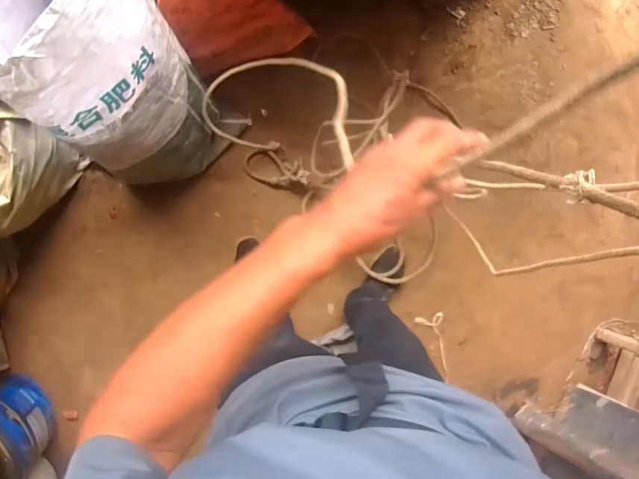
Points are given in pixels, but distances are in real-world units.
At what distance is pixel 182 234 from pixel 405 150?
3.443ft

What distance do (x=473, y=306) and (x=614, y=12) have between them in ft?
3.982

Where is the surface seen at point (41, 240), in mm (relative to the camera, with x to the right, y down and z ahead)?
(-881, -3, 1243)

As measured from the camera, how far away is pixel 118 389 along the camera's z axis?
11.61 inches

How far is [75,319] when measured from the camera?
126.4 cm

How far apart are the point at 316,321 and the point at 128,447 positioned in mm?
1159

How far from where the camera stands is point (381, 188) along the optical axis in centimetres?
36.7

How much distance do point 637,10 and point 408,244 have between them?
4.173 feet

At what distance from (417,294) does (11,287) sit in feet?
4.326

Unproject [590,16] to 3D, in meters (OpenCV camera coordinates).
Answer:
(0.910, -0.810, 1.267)

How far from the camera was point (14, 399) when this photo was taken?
1178 millimetres

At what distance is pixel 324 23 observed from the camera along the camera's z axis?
4.272ft

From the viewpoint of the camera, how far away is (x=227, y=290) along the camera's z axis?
0.338m

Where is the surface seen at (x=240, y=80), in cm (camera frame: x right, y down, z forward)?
(-23.6, -44.0, 122.6)

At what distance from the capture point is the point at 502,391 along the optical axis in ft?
4.776

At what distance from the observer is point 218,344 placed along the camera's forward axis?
1.032 feet

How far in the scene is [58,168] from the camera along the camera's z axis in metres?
1.169

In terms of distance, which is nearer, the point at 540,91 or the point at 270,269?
the point at 270,269

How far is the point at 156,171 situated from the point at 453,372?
1.133m
